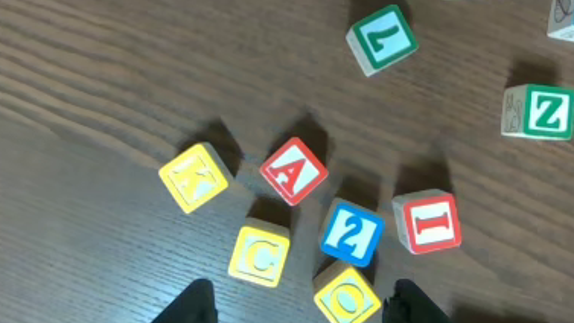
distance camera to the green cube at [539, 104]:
0.287 metres.
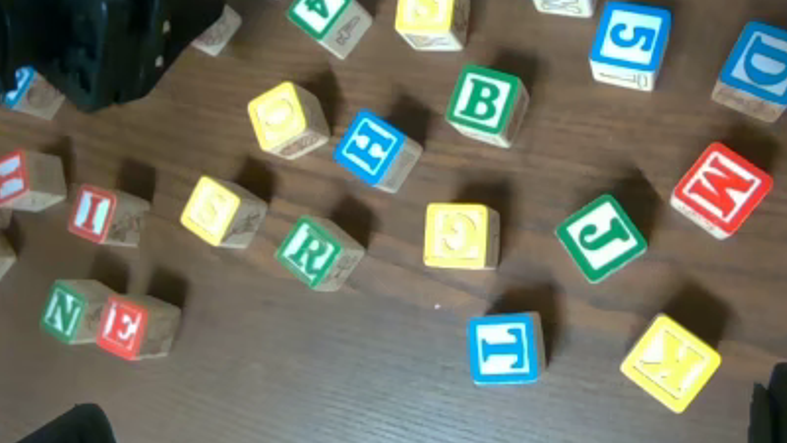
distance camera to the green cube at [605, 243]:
0.282 metres.
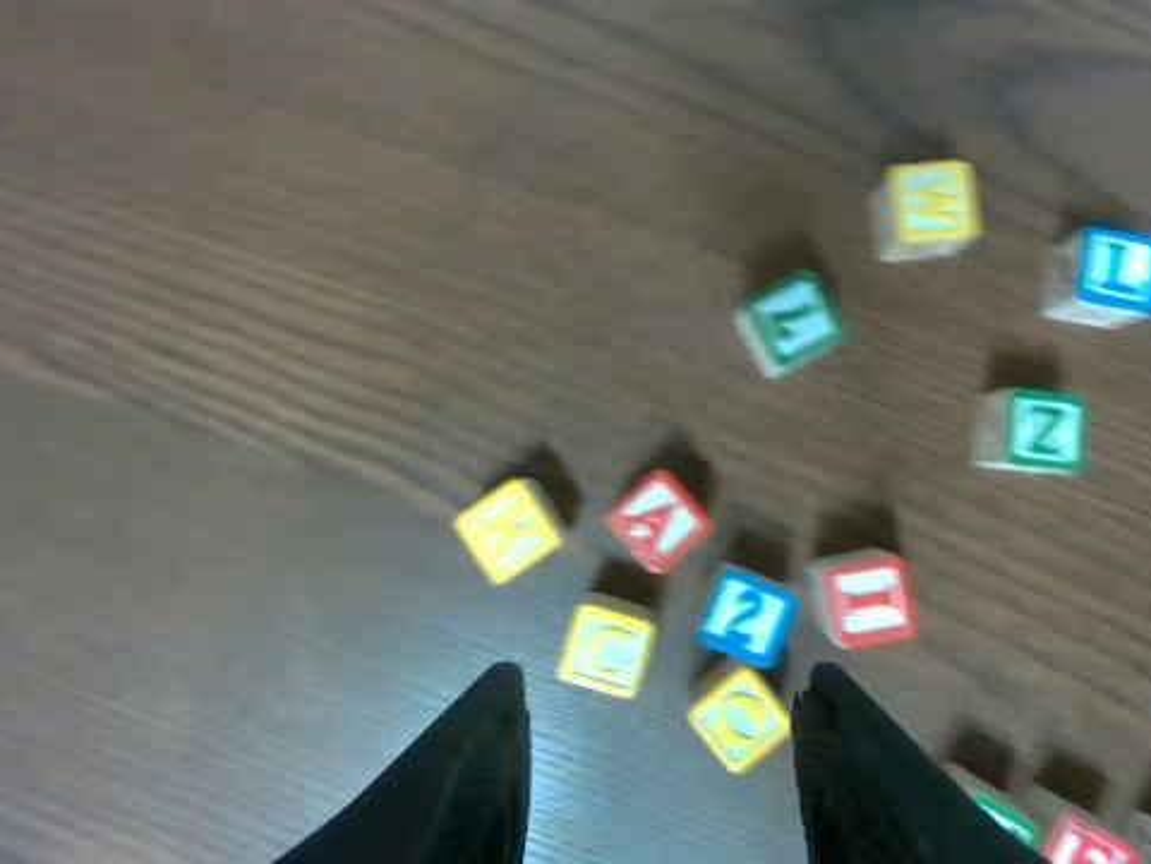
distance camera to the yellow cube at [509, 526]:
0.297 metres.
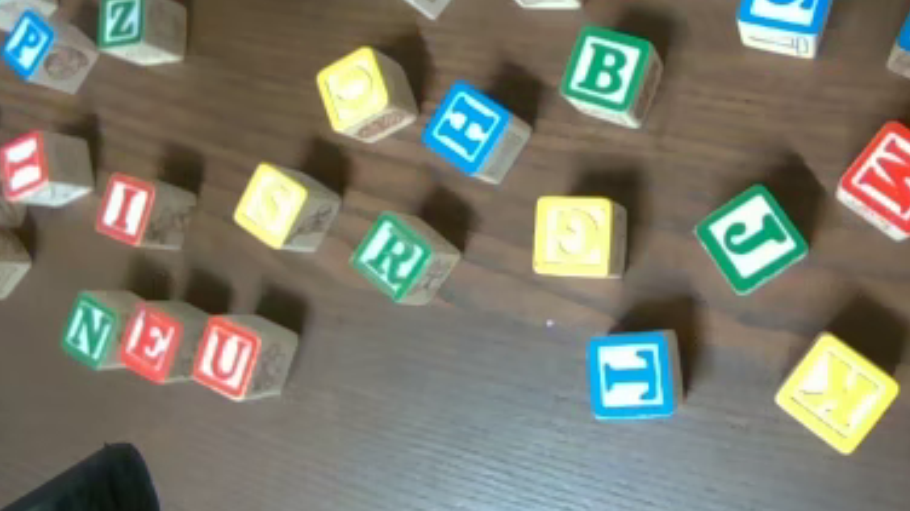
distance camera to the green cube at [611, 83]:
0.307 metres.
